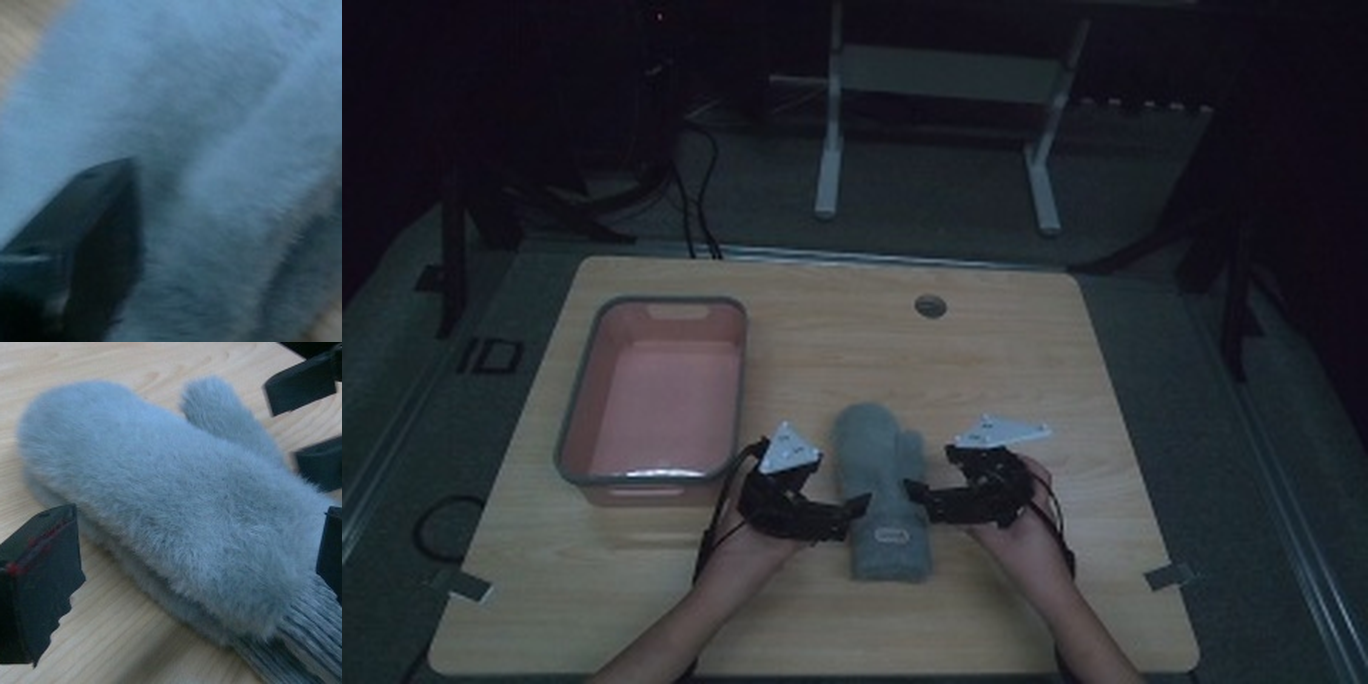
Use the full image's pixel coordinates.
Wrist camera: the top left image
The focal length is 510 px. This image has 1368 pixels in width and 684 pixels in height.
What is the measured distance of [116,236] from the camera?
86 mm

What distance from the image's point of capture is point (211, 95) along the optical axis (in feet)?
0.467

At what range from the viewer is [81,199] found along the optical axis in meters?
0.085

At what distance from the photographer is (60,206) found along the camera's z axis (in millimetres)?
83

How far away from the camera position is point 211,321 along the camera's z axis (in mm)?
124

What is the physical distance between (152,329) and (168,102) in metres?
0.061

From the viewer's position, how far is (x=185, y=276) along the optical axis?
0.411 ft

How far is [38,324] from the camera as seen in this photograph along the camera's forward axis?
2.64 inches

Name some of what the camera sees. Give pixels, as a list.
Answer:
- fur [236, 123]

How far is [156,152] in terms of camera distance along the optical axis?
0.470 feet

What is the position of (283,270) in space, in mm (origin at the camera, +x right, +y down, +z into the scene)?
(32, 28, 142)

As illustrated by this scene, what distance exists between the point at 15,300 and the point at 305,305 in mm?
97

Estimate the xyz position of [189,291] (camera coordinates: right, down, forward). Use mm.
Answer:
(5, 29, 125)
